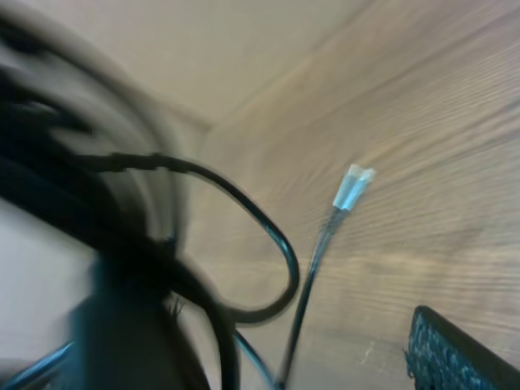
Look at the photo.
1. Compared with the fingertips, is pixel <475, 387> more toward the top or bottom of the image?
Bottom.
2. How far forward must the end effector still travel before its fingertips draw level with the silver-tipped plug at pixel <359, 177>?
29.9 centimetres.
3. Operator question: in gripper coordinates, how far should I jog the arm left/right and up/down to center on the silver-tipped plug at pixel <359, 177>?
Right by 6.8 centimetres; down by 7.8 centimetres.
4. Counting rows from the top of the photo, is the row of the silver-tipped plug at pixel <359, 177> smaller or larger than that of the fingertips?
Smaller.
